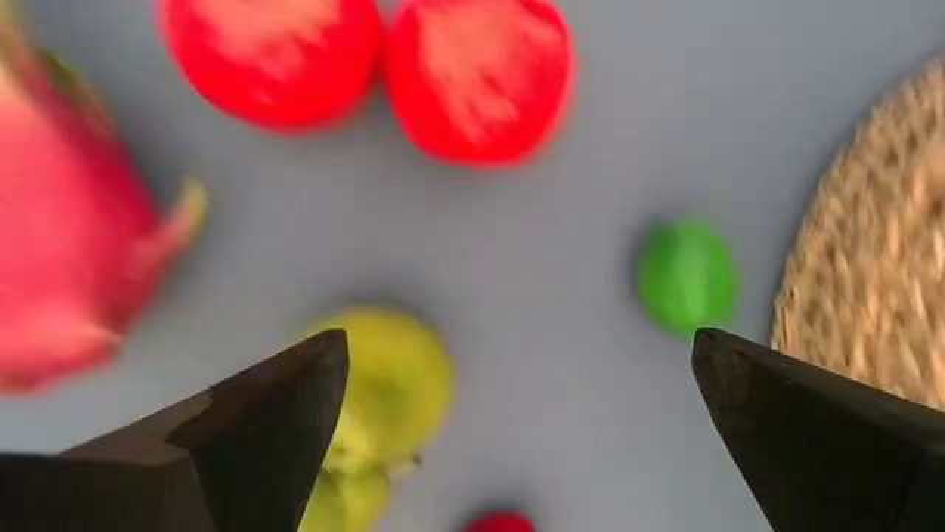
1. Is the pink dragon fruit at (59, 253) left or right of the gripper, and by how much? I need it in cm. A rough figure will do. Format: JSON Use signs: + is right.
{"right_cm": -15}
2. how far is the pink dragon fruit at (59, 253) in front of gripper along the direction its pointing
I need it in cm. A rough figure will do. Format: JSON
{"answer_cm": 6}
